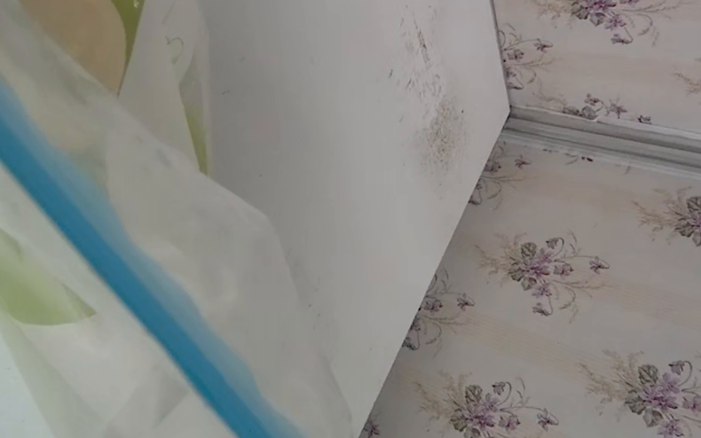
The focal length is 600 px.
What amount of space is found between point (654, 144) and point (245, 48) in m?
0.664

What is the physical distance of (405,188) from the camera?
26.34 inches

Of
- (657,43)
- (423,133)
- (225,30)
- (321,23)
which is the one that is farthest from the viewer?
(657,43)

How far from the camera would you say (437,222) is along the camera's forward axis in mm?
760

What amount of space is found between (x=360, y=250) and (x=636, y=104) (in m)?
0.474

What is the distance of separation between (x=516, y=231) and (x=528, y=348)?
0.168 metres

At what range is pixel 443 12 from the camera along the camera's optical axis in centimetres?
64.5

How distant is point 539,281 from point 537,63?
0.291m

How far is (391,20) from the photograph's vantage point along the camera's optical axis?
566mm

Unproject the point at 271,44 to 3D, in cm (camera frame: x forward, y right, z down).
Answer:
(44.0, -5.8, -12.1)

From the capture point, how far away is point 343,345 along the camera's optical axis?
0.633 meters

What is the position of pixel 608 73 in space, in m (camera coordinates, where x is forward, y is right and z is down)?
(0.807, 0.351, -0.187)

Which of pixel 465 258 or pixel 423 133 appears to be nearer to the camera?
pixel 423 133

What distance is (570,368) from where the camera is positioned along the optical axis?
0.763 metres

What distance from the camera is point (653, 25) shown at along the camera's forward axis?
715 mm

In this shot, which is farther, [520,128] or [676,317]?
[520,128]

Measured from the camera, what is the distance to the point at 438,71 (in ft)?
2.184

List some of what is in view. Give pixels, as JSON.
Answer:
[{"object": "light-blue zip strip", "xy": [29, 150]}, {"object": "zip-top bag", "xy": [160, 258]}]
